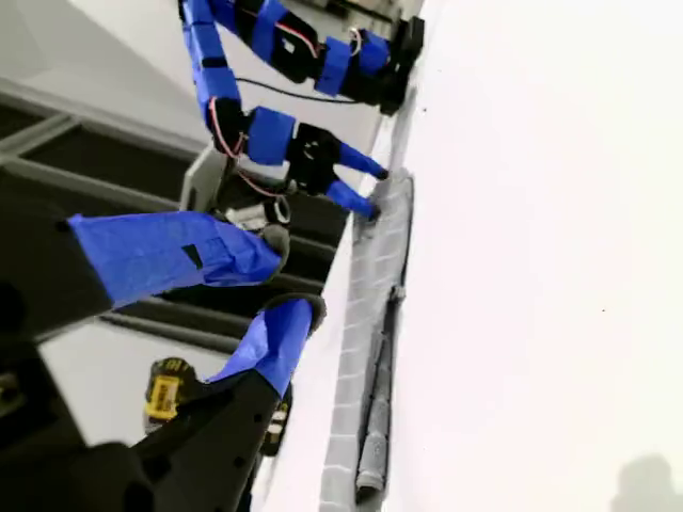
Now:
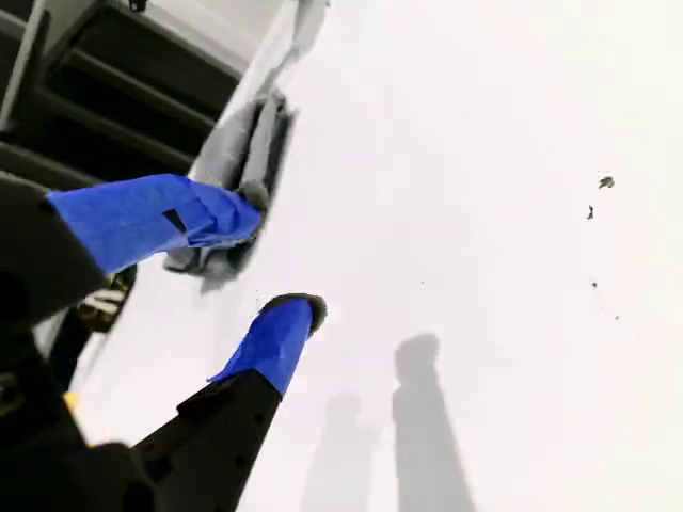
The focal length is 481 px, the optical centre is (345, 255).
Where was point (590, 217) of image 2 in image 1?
out of view
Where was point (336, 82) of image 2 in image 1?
[460, 170]
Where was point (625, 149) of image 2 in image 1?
out of view
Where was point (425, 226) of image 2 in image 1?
[602, 264]
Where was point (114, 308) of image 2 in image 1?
[279, 429]
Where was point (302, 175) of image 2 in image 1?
[447, 258]
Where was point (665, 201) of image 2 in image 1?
out of view
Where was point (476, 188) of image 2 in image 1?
[650, 212]
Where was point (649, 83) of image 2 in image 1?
out of view
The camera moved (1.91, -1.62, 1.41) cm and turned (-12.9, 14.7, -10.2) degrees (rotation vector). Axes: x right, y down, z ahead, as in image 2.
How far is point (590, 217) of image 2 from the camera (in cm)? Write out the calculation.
In image 1: out of view, so can't triangulate
Estimated depth ≈ 13.1 cm
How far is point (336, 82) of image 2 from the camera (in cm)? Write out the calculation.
In image 1: (460, 170)
Lens distortion: small
Without the rotation = (460, 170) rotated by (12.9, -14.7, 10.2) degrees = (361, 68)
Disparity in x = 361 − 336 = 25 px
Pixels from centre = 361 − 345 = 16 px
Depth = (focal length × move right − pixels from centre × move ahead) ÷ disparity = (481 × 1.91 − 16 × 1.41) ÷ 25 = (918.71 − 22.56) ÷ 25 = 896.15 ÷ 25 = 35.8 cm
